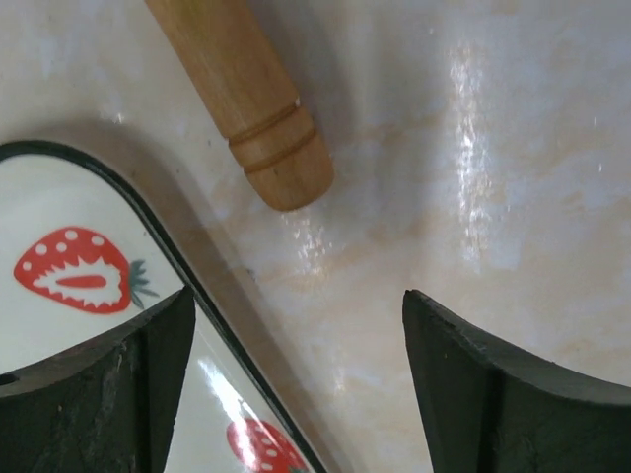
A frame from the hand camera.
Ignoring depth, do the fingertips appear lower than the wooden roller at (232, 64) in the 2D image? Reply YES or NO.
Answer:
YES
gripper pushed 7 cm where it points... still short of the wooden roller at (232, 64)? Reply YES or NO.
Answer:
NO
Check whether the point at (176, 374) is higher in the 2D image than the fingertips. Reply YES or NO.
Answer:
NO
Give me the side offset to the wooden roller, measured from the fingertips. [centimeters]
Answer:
left: 1.8
